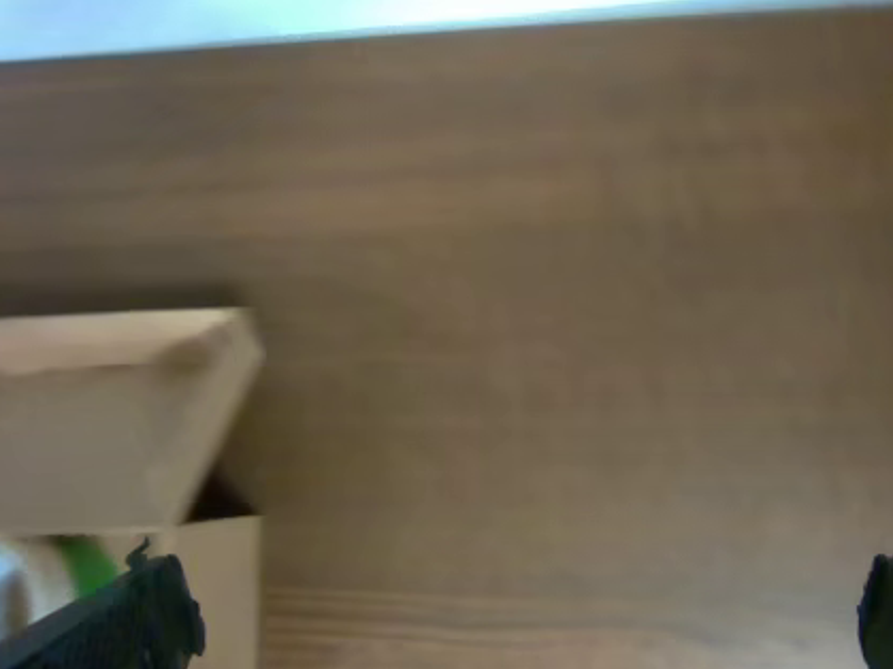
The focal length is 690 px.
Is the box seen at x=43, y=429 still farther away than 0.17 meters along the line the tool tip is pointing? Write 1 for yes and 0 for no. 1
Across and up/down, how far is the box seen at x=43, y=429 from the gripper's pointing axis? You'd move 29.5 centimeters left and 14.9 centimeters down.
